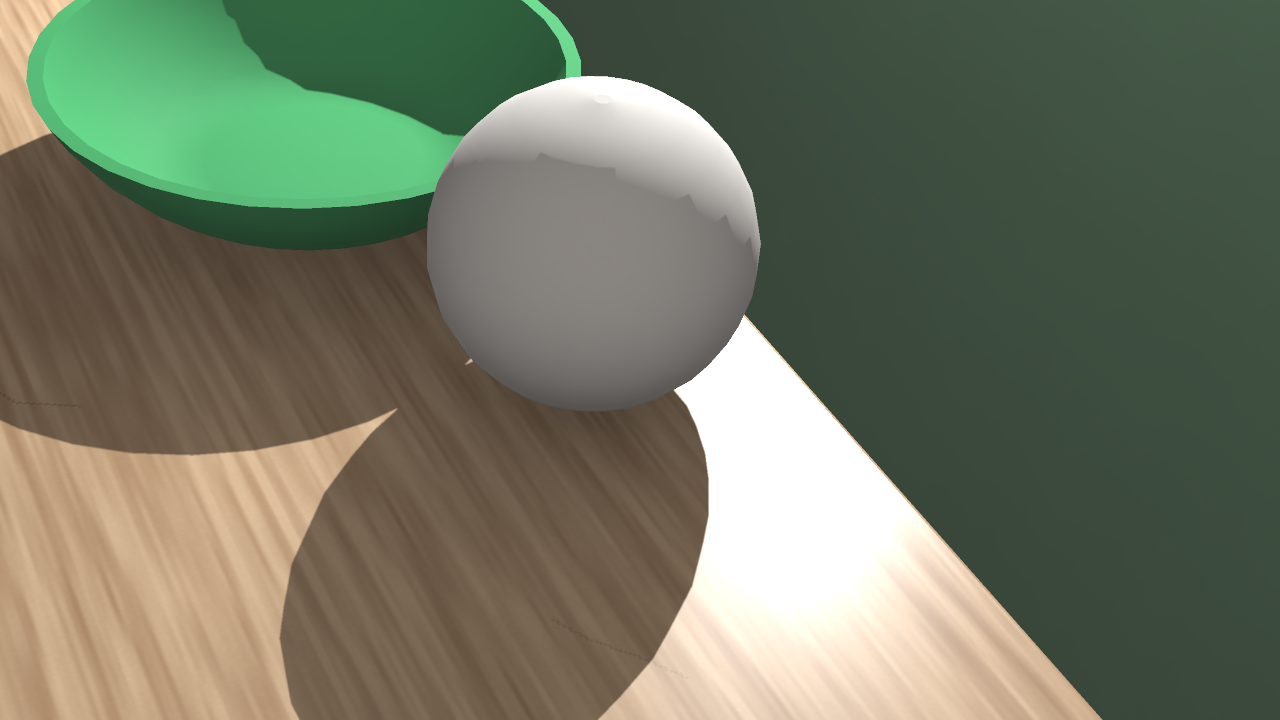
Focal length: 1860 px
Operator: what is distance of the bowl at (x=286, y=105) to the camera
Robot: About 39.3 cm.
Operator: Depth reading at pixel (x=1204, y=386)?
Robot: About 67.1 cm.
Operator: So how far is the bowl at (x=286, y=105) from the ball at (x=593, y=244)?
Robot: About 13.0 cm.
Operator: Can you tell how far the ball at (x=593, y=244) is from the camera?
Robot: About 28.8 cm.
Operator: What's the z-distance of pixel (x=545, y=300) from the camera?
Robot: About 29.1 cm.
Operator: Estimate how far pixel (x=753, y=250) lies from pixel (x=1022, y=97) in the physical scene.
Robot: About 44.8 cm.
